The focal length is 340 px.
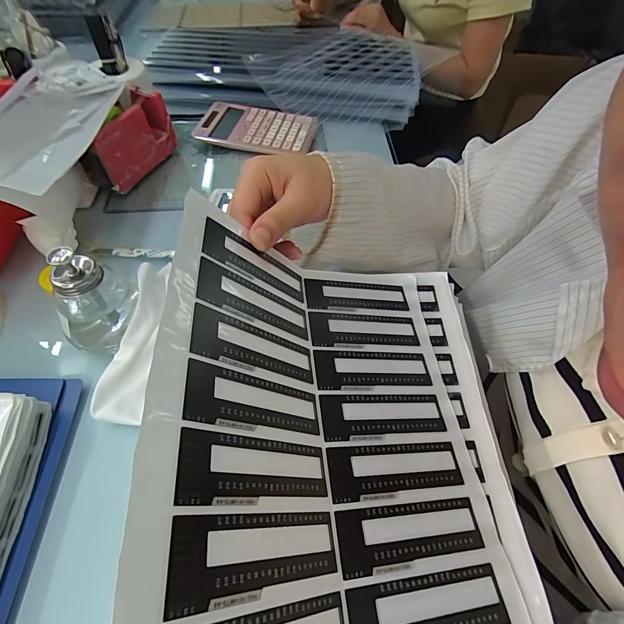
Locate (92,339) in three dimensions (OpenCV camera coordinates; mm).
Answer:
(-207, 26, 324)

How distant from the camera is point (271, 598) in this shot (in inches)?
5.37

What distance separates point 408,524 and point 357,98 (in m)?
0.57

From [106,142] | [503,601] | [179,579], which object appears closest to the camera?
[179,579]

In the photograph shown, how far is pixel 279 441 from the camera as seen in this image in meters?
0.18

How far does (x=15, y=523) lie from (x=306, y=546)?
241mm

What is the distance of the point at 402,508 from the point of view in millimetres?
193

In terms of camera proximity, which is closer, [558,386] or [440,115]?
[558,386]

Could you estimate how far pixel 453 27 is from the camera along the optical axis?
30.46 inches

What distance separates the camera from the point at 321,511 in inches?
6.94

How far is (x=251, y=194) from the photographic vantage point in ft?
0.81

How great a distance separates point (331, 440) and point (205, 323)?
10.1cm

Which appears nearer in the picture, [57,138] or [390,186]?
[390,186]

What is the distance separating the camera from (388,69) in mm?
555

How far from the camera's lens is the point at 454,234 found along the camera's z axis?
0.38 meters

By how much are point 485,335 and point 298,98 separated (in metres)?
0.46

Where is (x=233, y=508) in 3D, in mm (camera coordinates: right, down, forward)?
(-33, 82, 143)

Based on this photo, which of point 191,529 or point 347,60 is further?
point 347,60

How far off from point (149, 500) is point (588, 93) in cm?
35.6

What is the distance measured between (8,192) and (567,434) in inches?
19.54

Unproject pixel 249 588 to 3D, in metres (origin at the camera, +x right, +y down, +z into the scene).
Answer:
(-0.024, 0.107, 0.132)

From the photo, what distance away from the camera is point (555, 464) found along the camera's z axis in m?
0.26

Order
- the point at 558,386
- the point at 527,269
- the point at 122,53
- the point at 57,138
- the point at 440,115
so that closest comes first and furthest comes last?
1. the point at 558,386
2. the point at 527,269
3. the point at 57,138
4. the point at 122,53
5. the point at 440,115
